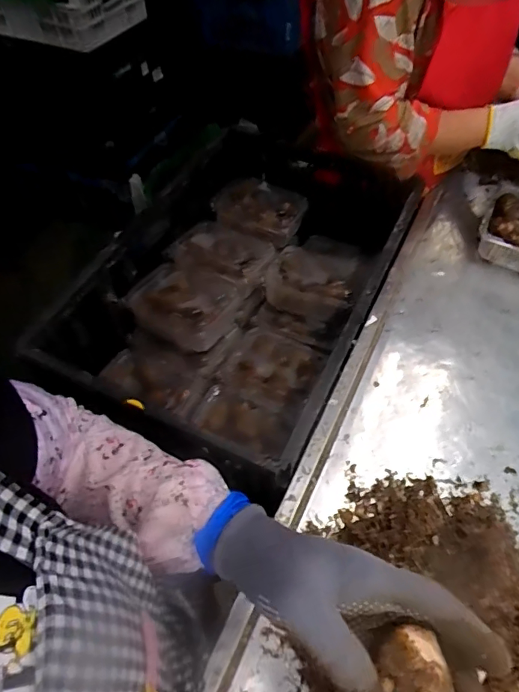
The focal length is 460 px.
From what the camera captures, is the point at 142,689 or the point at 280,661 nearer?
the point at 142,689

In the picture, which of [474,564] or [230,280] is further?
[230,280]

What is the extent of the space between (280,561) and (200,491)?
79 mm

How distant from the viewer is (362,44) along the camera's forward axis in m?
0.62

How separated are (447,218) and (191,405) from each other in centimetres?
55.6

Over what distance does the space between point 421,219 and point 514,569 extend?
56.6 cm

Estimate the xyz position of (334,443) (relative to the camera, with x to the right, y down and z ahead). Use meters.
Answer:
(0.096, 0.123, 0.588)

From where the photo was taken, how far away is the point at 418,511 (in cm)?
53.3

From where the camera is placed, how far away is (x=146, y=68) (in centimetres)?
158.5

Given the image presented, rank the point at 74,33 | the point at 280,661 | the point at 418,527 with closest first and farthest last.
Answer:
the point at 280,661, the point at 418,527, the point at 74,33

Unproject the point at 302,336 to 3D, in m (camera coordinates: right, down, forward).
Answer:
(0.073, -0.016, 0.790)

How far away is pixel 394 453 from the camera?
23.11 inches

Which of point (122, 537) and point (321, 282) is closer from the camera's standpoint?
point (122, 537)

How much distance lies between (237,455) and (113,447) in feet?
0.60

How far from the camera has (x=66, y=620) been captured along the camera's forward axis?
0.22m

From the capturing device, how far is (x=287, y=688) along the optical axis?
0.45 meters

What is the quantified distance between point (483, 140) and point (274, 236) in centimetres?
35.9

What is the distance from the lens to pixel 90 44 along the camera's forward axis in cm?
144.8

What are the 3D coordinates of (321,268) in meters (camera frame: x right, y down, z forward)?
(0.105, -0.131, 0.780)

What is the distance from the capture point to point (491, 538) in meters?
0.49

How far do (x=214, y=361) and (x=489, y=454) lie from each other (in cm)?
41.6

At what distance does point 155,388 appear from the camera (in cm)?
72.8

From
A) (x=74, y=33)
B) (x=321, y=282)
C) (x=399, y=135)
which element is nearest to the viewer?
(x=399, y=135)
